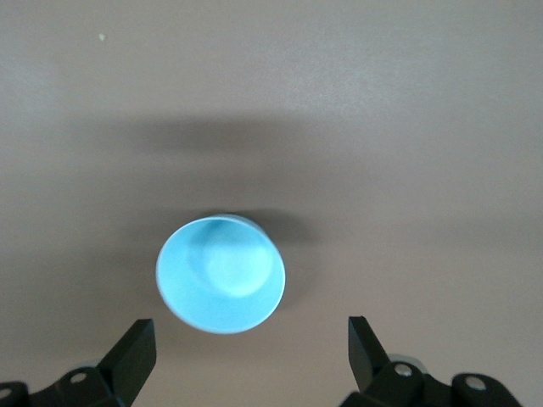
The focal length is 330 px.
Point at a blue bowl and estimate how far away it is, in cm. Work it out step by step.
Position in the image: (219, 266)
Opposite edges: (194, 221), (247, 329)
Size in the image = √((247 − 194)² + (329 − 221)²) = 120 px
Physical size ≈ 11.8 cm
Distance = focal length × physical size / size in the image = 330 × 11.8 / 120 = 32.5 cm
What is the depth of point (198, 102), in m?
0.307
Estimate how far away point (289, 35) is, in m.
0.287
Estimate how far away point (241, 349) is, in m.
0.389
